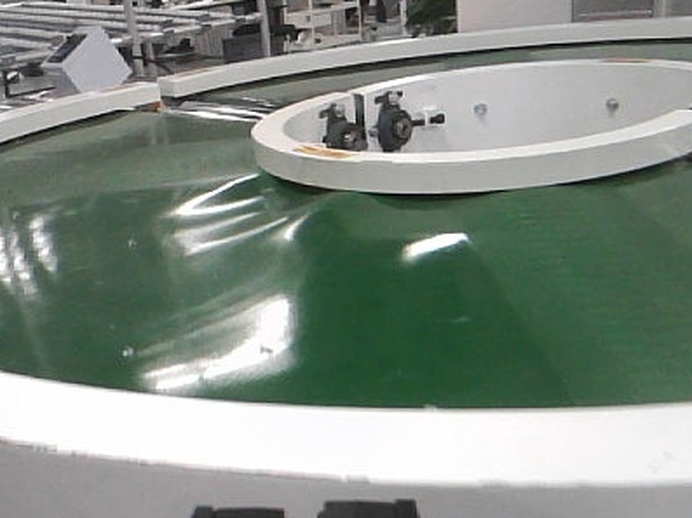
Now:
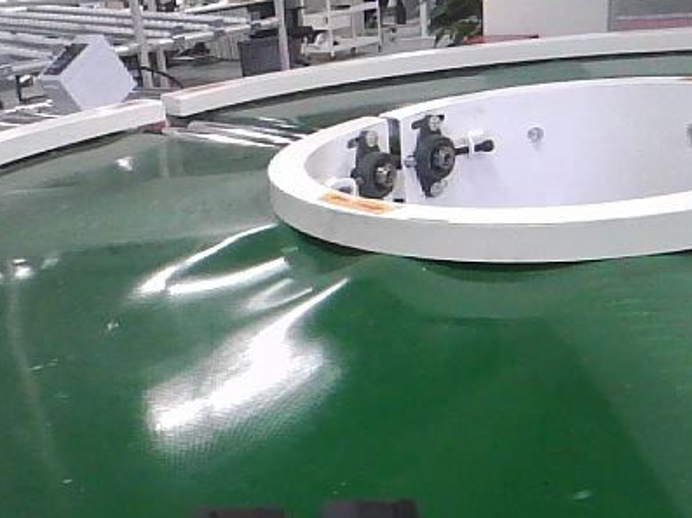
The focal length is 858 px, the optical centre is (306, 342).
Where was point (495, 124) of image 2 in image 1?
[447, 100]
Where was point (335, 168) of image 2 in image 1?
[309, 134]
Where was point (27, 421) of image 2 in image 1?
[73, 298]
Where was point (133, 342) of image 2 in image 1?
[148, 252]
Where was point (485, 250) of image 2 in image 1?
[420, 184]
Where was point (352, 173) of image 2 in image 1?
[324, 139]
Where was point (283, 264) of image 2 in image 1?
[261, 201]
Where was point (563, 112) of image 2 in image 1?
[504, 90]
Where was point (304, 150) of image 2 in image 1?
[282, 117]
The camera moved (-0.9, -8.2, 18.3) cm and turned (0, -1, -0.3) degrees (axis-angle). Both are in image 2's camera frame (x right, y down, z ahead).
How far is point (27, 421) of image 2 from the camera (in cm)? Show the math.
Same point in image 1: (73, 298)
Lens distortion: small
Corrected for the turn = (73, 298) rotated by (0, 1, 0.3) degrees = (89, 297)
Shift in y = 297 − 421 = -124 px
Pixels from centre = 297 − 342 = -45 px
Depth = (focal length × move down − pixels from centre × move ahead) ÷ shift = (858 × (-8.2) − (-45) × 18.3) ÷ (-124) = (-7035.6 − (-823.5)) ÷ (-124) = -6212.1 ÷ (-124) = 50.1 cm
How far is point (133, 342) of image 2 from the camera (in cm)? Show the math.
Same point in image 1: (148, 252)
Lens distortion: small
Corrected for the turn = (148, 252) rotated by (0, 1, 0.3) degrees = (164, 251)
Shift in y = 251 − 342 = -91 px
Pixels from centre = 251 − 342 = -91 px
Depth = (focal length × move down − pixels from centre × move ahead) ÷ shift = (858 × (-8.2) − (-91) × 18.3) ÷ (-91) = (-7035.6 − (-1665.3)) ÷ (-91) = -5370.3 ÷ (-91) = 59.0 cm
